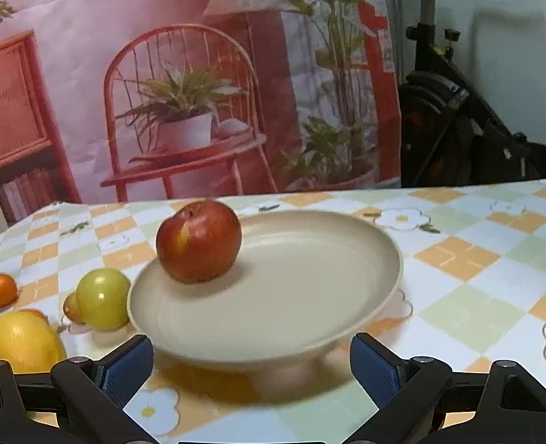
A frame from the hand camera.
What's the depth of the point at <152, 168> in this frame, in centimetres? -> Approximately 93.1cm.
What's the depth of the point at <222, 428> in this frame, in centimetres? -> Approximately 17.0cm.
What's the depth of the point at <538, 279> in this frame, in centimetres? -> Approximately 22.9cm.
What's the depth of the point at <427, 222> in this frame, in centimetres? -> Approximately 34.7cm.
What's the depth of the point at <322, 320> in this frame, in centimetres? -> Approximately 23.4cm.
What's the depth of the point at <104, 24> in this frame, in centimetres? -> Approximately 76.2cm.
